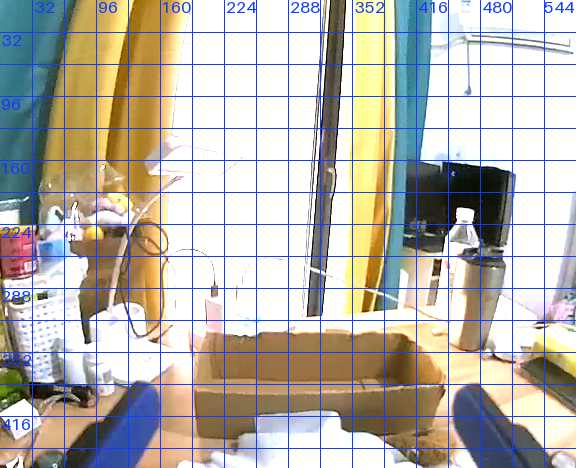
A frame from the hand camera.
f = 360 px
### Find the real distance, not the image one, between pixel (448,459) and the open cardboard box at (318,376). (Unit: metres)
0.21 meters.

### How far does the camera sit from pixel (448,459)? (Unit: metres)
0.24 meters.

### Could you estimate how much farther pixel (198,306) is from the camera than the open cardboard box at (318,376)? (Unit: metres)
1.96 meters.

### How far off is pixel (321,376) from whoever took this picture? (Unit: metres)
0.43 meters.

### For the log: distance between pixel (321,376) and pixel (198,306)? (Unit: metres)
2.10 meters.

